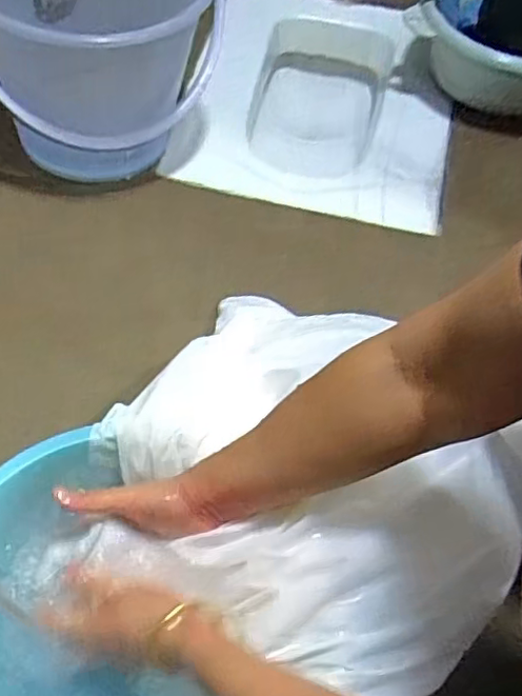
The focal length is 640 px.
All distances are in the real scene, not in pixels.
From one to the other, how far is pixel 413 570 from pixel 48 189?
73.0 centimetres

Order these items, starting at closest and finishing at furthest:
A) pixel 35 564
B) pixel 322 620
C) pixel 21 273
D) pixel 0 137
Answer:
pixel 322 620
pixel 35 564
pixel 21 273
pixel 0 137

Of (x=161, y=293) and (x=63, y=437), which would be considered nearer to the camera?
(x=63, y=437)

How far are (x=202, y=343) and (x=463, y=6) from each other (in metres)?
0.694

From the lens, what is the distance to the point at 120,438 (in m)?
0.562

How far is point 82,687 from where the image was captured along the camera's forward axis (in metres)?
0.509

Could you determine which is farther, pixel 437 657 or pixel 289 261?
pixel 289 261

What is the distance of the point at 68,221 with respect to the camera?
0.903 m

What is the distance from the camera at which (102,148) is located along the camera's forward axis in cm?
89.0

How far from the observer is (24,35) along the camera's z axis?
2.545 feet

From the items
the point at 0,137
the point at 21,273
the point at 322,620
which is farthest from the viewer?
the point at 0,137

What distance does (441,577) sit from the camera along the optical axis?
538mm

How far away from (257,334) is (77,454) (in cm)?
25.5

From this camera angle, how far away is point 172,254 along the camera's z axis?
35.72 inches

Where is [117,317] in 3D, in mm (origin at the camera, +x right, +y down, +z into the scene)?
(-190, -38, 849)

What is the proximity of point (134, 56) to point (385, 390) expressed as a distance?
57.5 centimetres

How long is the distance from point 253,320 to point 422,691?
42.2cm

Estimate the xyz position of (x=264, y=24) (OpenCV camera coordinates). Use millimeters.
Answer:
(-5, -554, 1264)

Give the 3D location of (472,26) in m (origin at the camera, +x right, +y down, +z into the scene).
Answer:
(0.289, -0.444, 1.075)

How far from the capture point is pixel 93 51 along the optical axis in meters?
0.784

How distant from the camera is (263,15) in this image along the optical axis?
1268 millimetres

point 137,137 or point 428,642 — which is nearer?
point 428,642

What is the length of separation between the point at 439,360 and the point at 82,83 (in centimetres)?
61.5
